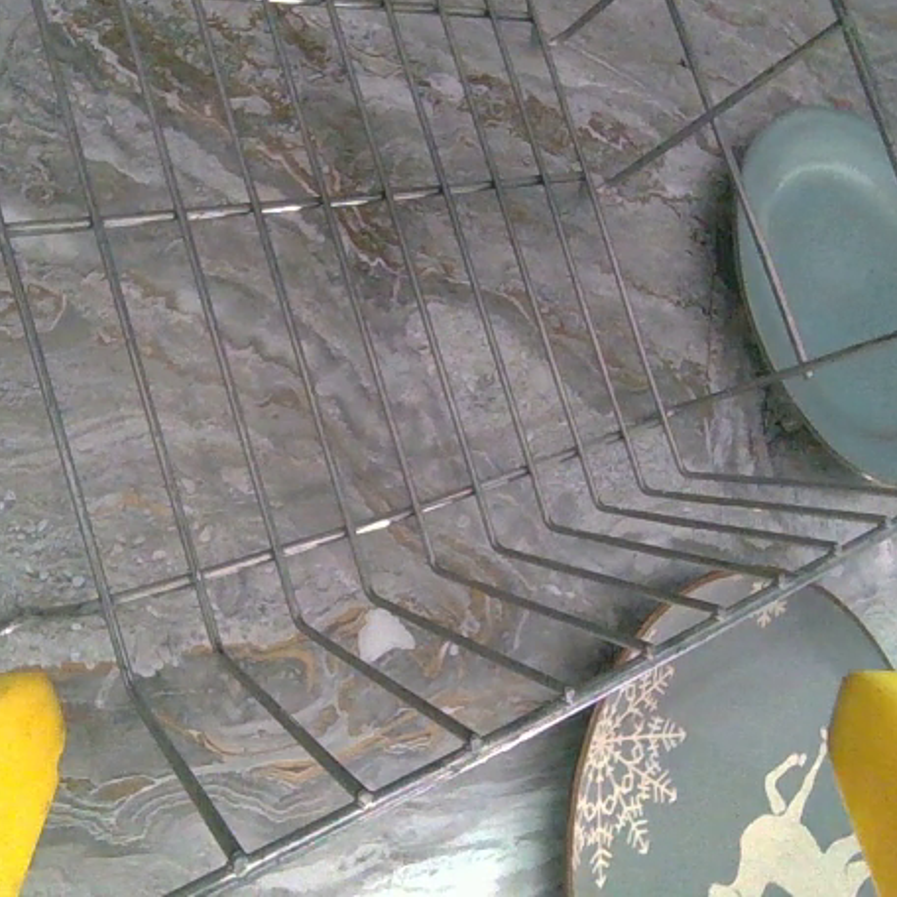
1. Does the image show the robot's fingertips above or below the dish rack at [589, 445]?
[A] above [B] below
[B]
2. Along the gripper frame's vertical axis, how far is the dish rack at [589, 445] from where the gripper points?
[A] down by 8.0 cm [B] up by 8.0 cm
[A]
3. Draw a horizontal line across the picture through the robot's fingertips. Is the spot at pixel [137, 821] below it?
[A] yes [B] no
[A]
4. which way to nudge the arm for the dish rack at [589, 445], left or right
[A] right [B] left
[A]
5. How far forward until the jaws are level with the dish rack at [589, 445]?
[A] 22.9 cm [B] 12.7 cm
[A]
